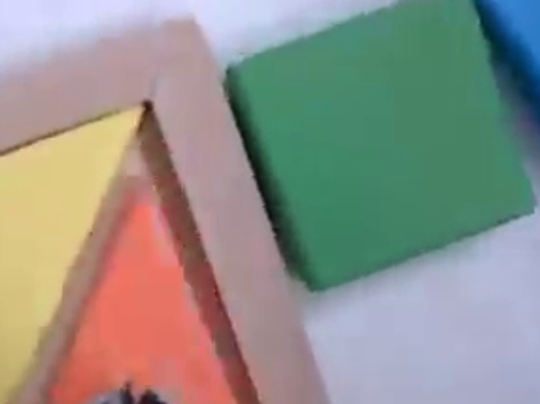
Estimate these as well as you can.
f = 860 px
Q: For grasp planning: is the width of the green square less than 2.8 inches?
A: Yep.
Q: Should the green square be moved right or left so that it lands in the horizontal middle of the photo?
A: left
